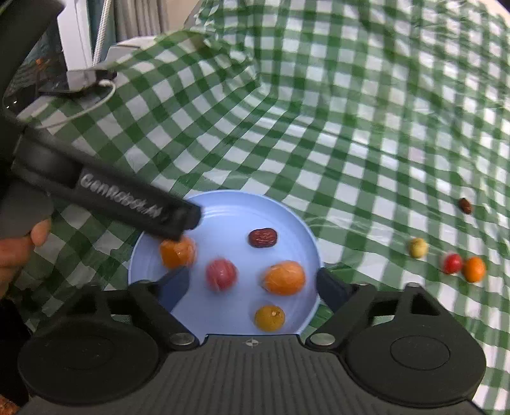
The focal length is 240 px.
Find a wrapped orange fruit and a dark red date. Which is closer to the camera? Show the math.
Wrapped orange fruit: pixel (283, 277), depth ≈ 21.8 cm
Dark red date: pixel (262, 238), depth ≈ 25.8 cm
Depths: 21.8 < 25.8
Closer: wrapped orange fruit
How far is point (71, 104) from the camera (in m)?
0.224
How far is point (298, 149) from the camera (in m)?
0.391
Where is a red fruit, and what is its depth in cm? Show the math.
Position in the image: (221, 274)
Opposite edges: (221, 258), (221, 291)
Apparent span = 291 − 258 = 33 px
Actual span ≈ 3.3 cm
Depth = focal length × actual span / apparent span = 240 × 3.3 / 33 = 24.0 cm
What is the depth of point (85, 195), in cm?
7.8
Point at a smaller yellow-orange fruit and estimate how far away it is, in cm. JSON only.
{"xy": [269, 317], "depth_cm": 19.9}
